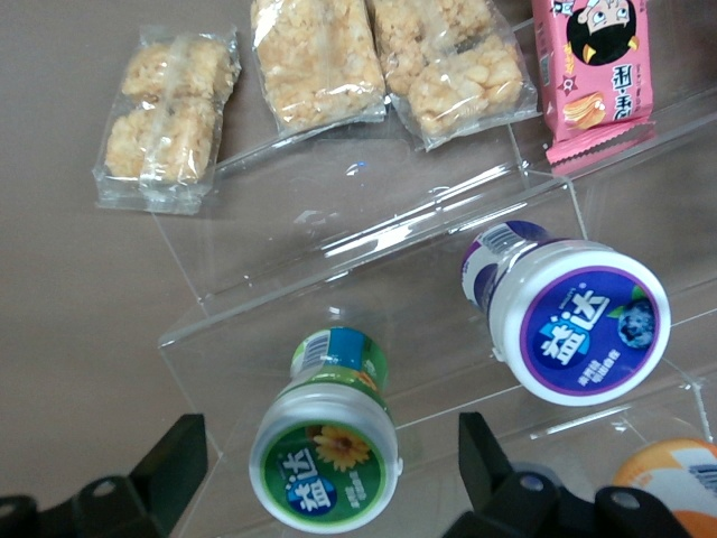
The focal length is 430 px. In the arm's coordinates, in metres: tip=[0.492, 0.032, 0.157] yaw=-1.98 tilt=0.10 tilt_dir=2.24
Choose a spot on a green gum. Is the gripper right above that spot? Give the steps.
Green gum: at (326, 457)
Going straight down, the gripper lands at: (336, 417)
Gap right in the image ≈ -0.004 m
Gap up in the image ≈ -0.013 m
Image right, in the arm's axes = (cos(yaw), sin(yaw)) = (cos(-1.98), sin(-1.98)) = (-0.398, -0.917)
Image up, in the arm's axes = (-sin(yaw), cos(yaw)) = (0.917, -0.398)
Move = gap right * image right + gap up * image up = -0.004 * (-0.398, -0.917) + (-0.013) * (0.917, -0.398) = (-0.010, 0.009) m
New position = tip + move = (0.492, 0.032) + (-0.010, 0.009) = (0.482, 0.041) m
Distance to move = sqrt((-0.010)^2 + 0.009^2) = 0.013 m
Lined up (within 0.02 m)? 0.013 < 0.02, so yes
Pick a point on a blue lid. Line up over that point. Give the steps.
Blue lid: at (579, 322)
Going straight down, the gripper lands at: (336, 417)
Gap right in the image ≈ 0.080 m
Gap up in the image ≈ 0.038 m
Image right, in the arm's axes = (cos(yaw), sin(yaw)) = (cos(-1.98), sin(-1.98)) = (-0.398, -0.917)
Image up, in the arm's axes = (-sin(yaw), cos(yaw)) = (0.917, -0.398)
Move = gap right * image right + gap up * image up = 0.080 * (-0.398, -0.917) + 0.038 * (0.917, -0.398) = (0.003, -0.088) m
New position = tip + move = (0.492, 0.032) + (0.003, -0.088) = (0.495, -0.056) m
Distance to move = sqrt(0.003^2 + (-0.088)^2) = 0.088 m
Lined up to begin with (within 0.02 m)? 0.088 >= 0.02, so no
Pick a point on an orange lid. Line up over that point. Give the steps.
Orange lid: at (670, 471)
Going straight down, the gripper lands at: (336, 417)
Gap right in the image ≈ 0.121 m
Gap up in the image ≈ -0.023 m
Image right, in the arm's axes = (cos(yaw), sin(yaw)) = (cos(-1.98), sin(-1.98)) = (-0.398, -0.917)
Image up, in the arm's axes = (-sin(yaw), cos(yaw)) = (0.917, -0.398)
Move = gap right * image right + gap up * image up = 0.121 * (-0.398, -0.917) + (-0.023) * (0.917, -0.398) = (-0.069, -0.102) m
New position = tip + move = (0.492, 0.032) + (-0.069, -0.102) = (0.423, -0.070) m
Distance to move = sqrt((-0.069)^2 + (-0.102)^2) = 0.123 m
Lined up to begin with (within 0.02 m)? 0.123 >= 0.02, so no
